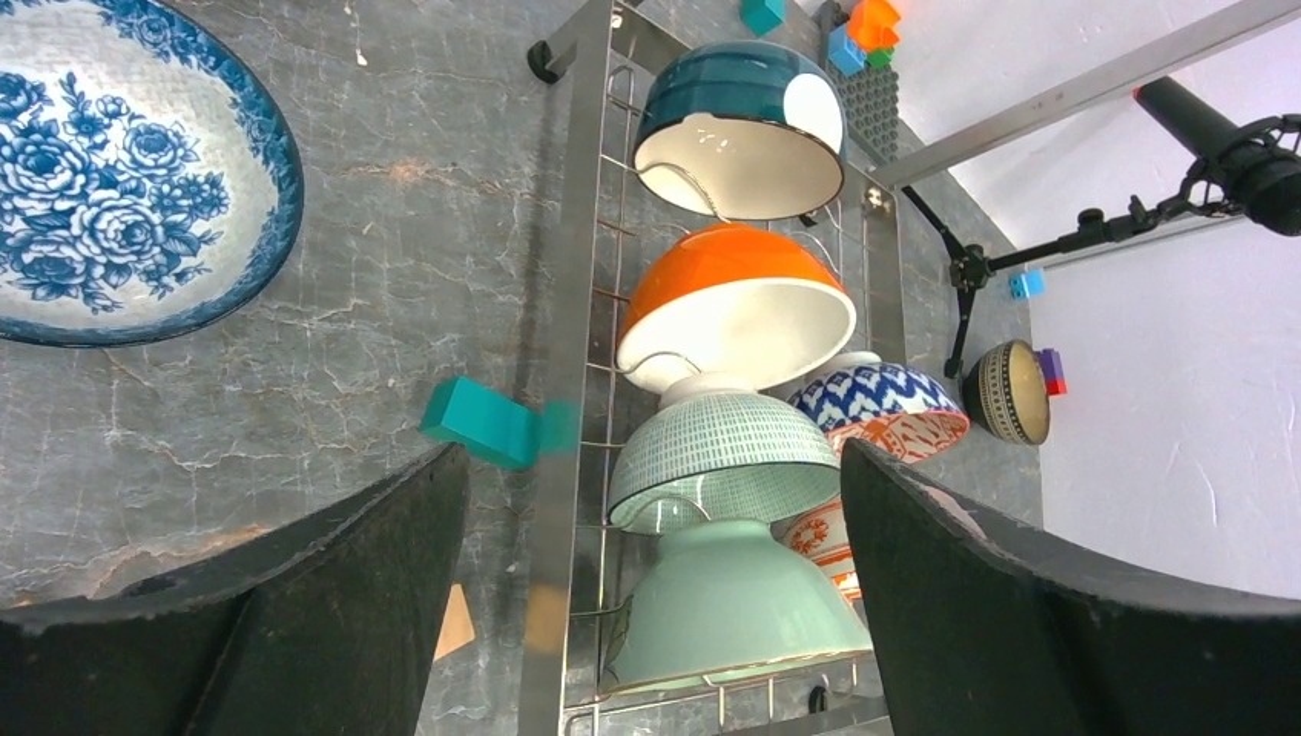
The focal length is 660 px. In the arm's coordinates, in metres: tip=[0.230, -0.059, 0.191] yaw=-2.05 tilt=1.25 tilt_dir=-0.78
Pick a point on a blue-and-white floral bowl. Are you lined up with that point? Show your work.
Blue-and-white floral bowl: pixel (151, 169)
Where the gripper would land if it went straight down: (365, 497)
Gap right in the picture ~ -0.094 m
Gap up in the picture ~ 0.113 m
Picture right, in the arm's axes = (cos(yaw), sin(yaw)) = (cos(-2.05), sin(-2.05)) = (-0.461, -0.887)
Picture up, in the arm's axes = (-sin(yaw), cos(yaw)) = (0.887, -0.461)
Move = gap right * picture right + gap up * picture up = -0.094 * (-0.461, -0.887) + 0.113 * (0.887, -0.461) = (0.144, 0.031) m
Target = tip + move = (0.230, -0.059) + (0.144, 0.031) = (0.374, -0.028) m
Distance to move = sqrt(0.144**2 + 0.031**2) = 0.147 m
Lined up (within 0.02 m)? 0.147 >= 0.02, so no
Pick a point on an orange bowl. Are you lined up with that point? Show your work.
Orange bowl: pixel (738, 305)
Where the gripper would land if it went straight down: (365, 497)
Gap right in the picture ~ 0.124 m
Gap up in the picture ~ 0.087 m
Picture right, in the arm's axes = (cos(yaw), sin(yaw)) = (cos(-2.05), sin(-2.05)) = (-0.461, -0.887)
Picture up, in the arm's axes = (-sin(yaw), cos(yaw)) = (0.887, -0.461)
Move = gap right * picture right + gap up * picture up = 0.124 * (-0.461, -0.887) + 0.087 * (0.887, -0.461) = (0.020, -0.150) m
Target = tip + move = (0.230, -0.059) + (0.020, -0.150) = (0.250, -0.209) m
Distance to move = sqrt(0.020**2 + (-0.150)**2) = 0.151 m
Lined up (within 0.02 m)? 0.151 >= 0.02, so no
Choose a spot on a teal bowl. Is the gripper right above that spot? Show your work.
Teal bowl: pixel (738, 149)
Where the gripper would land if it went straight down: (365, 497)
Gap right in the picture ~ 0.138 m
Gap up in the picture ~ 0.180 m
Picture right, in the arm's axes = (cos(yaw), sin(yaw)) = (cos(-2.05), sin(-2.05)) = (-0.461, -0.887)
Picture up, in the arm's axes = (-sin(yaw), cos(yaw)) = (0.887, -0.461)
Move = gap right * picture right + gap up * picture up = 0.138 * (-0.461, -0.887) + 0.180 * (0.887, -0.461) = (0.096, -0.205) m
Target = tip + move = (0.230, -0.059) + (0.096, -0.205) = (0.326, -0.264) m
Distance to move = sqrt(0.096**2 + (-0.205)**2) = 0.226 m
Lined up (within 0.02 m)? 0.226 >= 0.02, so no
